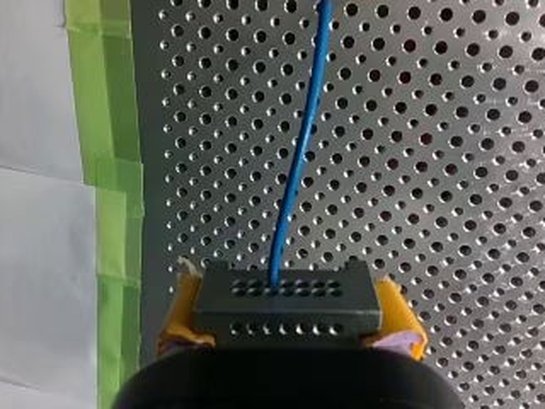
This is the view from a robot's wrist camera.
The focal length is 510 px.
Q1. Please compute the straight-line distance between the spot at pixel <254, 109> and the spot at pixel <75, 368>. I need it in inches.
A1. about 12.6 inches

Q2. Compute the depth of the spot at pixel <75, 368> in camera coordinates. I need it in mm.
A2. about 504 millimetres

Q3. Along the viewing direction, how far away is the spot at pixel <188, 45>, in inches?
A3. about 14.6 inches

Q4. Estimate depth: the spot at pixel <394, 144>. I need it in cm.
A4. about 36.3 centimetres

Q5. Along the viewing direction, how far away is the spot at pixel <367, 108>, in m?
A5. about 0.361 metres

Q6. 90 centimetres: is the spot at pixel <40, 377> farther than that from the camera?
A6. no

